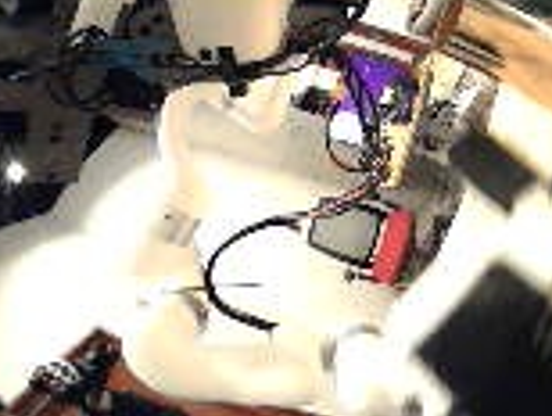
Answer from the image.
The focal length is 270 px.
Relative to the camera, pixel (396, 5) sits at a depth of 2.85 m.
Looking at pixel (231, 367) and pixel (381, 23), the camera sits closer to pixel (231, 367).
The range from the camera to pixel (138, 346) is 0.31 m.
